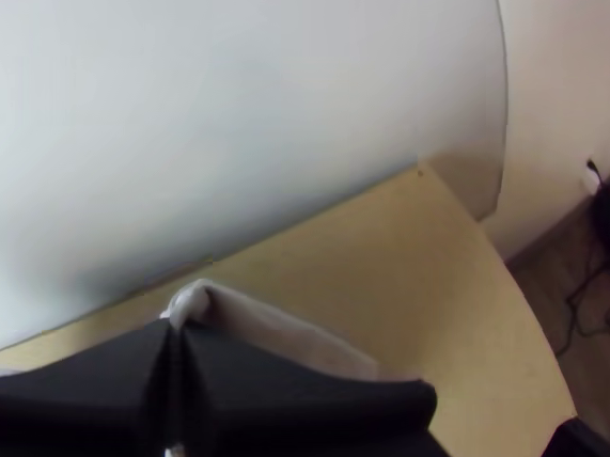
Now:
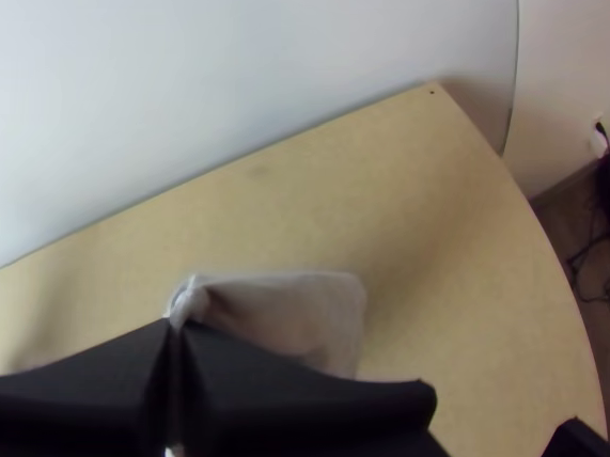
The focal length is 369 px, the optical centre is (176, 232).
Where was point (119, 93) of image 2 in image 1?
[123, 191]
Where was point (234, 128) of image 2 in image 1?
[233, 220]
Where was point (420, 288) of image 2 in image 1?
[407, 368]
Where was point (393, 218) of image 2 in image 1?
[382, 303]
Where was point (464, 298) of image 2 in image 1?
[448, 373]
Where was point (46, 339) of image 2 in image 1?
hidden
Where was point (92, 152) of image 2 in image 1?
[98, 244]
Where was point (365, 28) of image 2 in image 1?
[355, 116]
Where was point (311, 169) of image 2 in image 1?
[305, 259]
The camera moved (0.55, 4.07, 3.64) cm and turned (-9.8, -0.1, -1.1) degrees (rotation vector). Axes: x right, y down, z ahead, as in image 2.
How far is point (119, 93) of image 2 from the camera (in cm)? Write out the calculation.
In image 1: (123, 191)
Lens distortion: too large to triangulate
Depth by eye ≈ 46.9 cm
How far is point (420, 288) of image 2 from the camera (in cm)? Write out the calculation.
In image 1: (407, 368)
Lens distortion: too large to triangulate
Depth by eye ≈ 31.5 cm
